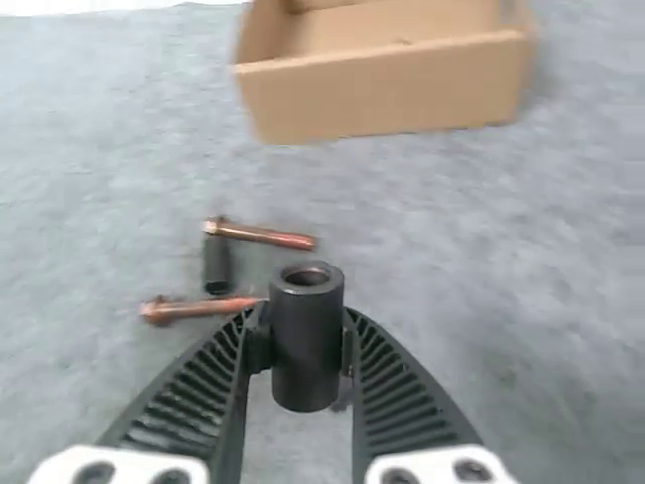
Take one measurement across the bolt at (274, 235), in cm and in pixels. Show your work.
True size ≈ 7.5 cm
Edges: (205, 223), (315, 243)
Apparent size = sqrt((315 - 205)^2 + (243 - 223)^2) = 112 px
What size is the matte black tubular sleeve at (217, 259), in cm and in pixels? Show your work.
True size ≈ 3.8 cm
Edges: (217, 236), (217, 294)
Apparent size = 294 - 236 = 58 px
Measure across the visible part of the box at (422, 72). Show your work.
True size ≈ 18.6 cm
Edges: (235, 72), (527, 72)
Apparent size = 527 - 235 = 292 px
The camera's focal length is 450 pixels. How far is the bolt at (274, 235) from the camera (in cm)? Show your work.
Distance from the camera = focal length * true size / apparent size = 450 * 7.5 / 112 = 30.1 cm
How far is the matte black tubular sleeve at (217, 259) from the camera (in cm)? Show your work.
Distance from the camera = focal length * true size / apparent size = 450 * 3.8 / 58 = 29.5 cm
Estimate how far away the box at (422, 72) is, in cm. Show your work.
Distance from the camera = focal length * true size / apparent size = 450 * 18.6 / 292 = 28.7 cm
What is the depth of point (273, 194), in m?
0.326
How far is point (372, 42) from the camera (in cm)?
40.1
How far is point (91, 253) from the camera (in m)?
0.326
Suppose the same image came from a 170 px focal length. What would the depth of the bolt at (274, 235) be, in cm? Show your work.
Distance from the camera = focal length * true size / apparent size = 170 * 7.5 / 112 = 11.4 cm
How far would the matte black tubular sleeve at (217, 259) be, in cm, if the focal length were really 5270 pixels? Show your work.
Distance from the camera = focal length * true size / apparent size = 5270 * 3.8 / 58 = 345.3 cm
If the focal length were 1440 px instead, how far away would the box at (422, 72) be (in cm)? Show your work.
Distance from the camera = focal length * true size / apparent size = 1440 * 18.6 / 292 = 91.7 cm
